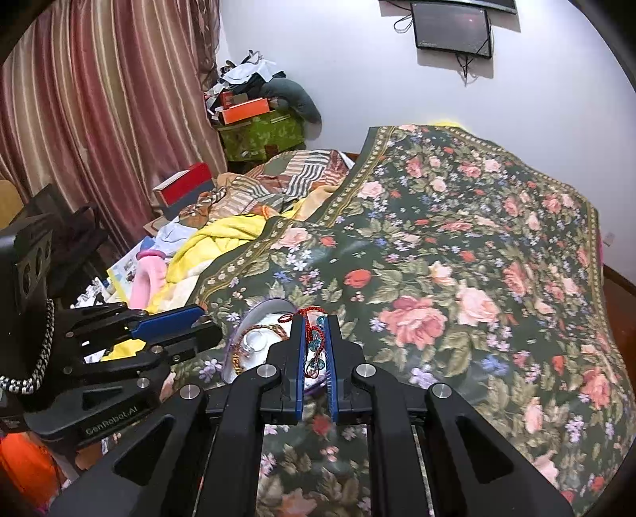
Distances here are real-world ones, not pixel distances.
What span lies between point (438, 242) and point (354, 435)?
10.48 inches

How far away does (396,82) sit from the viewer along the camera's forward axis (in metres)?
1.050

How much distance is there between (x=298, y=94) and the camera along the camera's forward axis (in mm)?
1296

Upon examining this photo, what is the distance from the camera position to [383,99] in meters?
1.170

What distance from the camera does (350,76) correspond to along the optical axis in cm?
116.8

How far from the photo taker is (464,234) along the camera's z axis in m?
0.341

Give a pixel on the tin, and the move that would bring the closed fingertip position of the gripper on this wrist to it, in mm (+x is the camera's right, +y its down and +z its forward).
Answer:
(274, 308), offset (-36, 9, 112)

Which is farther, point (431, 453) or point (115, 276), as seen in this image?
point (115, 276)

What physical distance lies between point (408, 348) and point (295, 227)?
0.799 feet

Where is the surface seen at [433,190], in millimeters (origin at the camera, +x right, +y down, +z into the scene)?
(286, -168, 502)

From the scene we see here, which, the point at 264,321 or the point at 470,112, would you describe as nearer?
the point at 264,321

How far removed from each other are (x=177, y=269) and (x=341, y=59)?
149.1 cm

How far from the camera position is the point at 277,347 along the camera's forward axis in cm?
9.4

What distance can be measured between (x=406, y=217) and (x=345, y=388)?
45.6cm

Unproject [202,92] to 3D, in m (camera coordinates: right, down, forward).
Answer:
(-0.775, -1.237, 1.344)

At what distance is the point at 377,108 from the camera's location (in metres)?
1.236

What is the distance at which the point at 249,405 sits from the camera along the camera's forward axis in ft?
0.202

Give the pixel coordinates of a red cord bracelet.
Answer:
[312,338]

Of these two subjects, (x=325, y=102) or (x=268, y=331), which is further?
(x=325, y=102)
